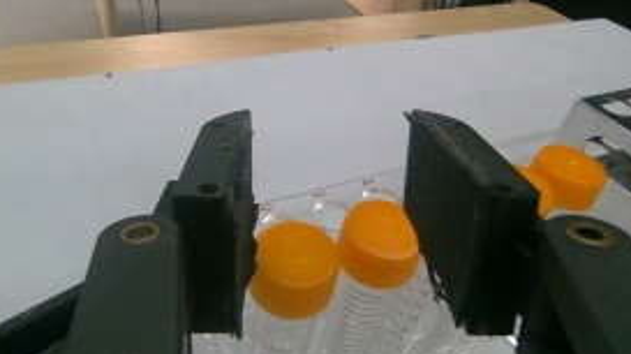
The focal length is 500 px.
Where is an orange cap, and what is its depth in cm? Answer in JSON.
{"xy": [292, 288], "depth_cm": 11.0}
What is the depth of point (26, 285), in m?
0.237
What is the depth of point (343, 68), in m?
0.444
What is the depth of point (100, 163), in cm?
31.1
